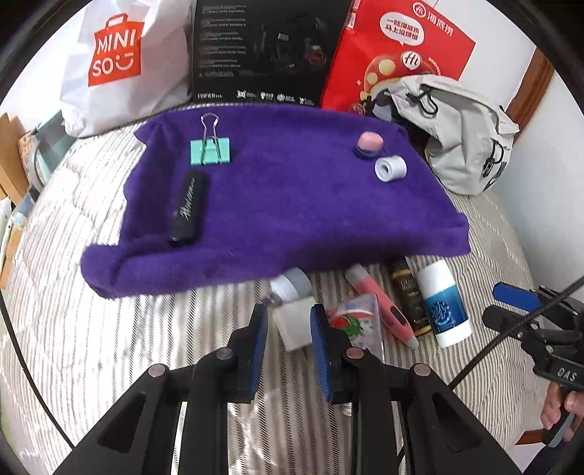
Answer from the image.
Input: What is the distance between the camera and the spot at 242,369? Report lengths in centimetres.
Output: 7.3 centimetres.
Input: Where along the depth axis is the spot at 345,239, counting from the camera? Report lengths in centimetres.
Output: 15.6 centimetres.
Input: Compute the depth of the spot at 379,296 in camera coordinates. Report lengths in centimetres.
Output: 16.3 centimetres.
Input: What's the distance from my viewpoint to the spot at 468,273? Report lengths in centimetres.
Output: 21.4 centimetres.
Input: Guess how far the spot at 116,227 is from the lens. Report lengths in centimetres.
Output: 16.6 centimetres.
